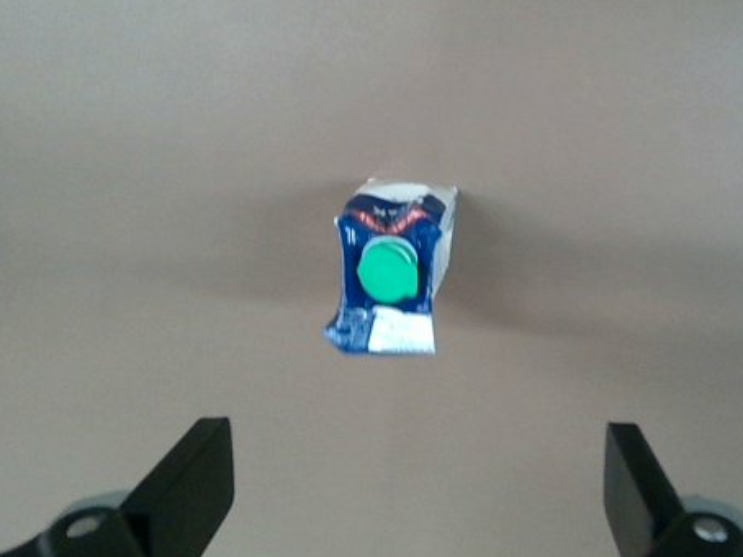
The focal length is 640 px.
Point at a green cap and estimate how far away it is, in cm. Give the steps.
Pixel: (388, 269)
Edge pixels: (387, 236), (387, 303)
Apparent size = 303 − 236 = 67 px
Actual size ≈ 3.8 cm
Distance = focal length × actual size / apparent size = 640 × 3.8 / 67 = 36.3 cm
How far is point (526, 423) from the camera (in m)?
0.570
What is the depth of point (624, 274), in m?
0.546
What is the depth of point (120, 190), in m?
0.535
